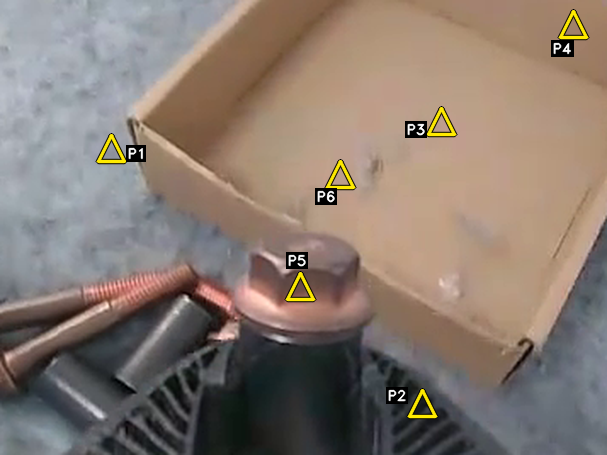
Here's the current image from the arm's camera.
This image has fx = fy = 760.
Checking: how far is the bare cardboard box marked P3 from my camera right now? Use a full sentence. The distance between the lens and the bare cardboard box marked P3 is 32.5 cm.
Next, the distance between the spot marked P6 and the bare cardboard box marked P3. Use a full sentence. The bare cardboard box marked P3 lies at a distance from the spot marked P6 of about 5.2 cm.
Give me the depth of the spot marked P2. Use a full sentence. From where the picture was taken, the spot marked P2 is about 10.5 cm away.
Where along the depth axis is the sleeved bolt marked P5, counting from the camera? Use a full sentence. The camera sees the sleeved bolt marked P5 at a depth of 10.4 cm.
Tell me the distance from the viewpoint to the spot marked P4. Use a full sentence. The range from the camera to the spot marked P4 is 32.7 cm.
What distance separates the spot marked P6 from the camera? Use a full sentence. From the lens, the spot marked P6 is about 31.0 cm away.
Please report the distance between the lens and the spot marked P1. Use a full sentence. Measured from the camera, the spot marked P1 is 31.3 cm away.
